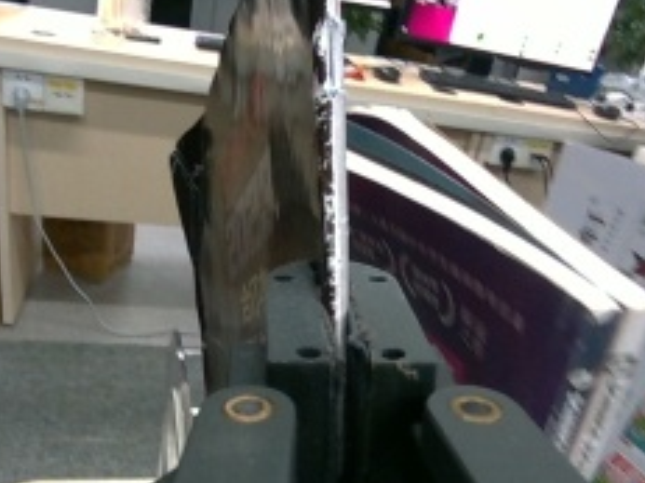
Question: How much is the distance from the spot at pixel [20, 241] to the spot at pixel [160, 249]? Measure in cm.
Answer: 62.5 cm

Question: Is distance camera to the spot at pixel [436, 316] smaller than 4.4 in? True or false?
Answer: False

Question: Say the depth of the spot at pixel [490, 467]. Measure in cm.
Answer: 6.1 cm

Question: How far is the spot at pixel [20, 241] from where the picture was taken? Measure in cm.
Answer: 154.7 cm

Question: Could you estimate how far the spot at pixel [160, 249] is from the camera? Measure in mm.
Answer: 2132 mm

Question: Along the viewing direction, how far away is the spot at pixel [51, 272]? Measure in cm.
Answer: 181.8 cm

